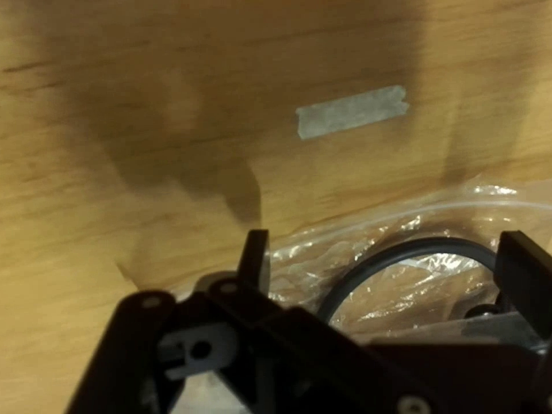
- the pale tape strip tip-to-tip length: 39 millimeters
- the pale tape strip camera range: 148 millimeters
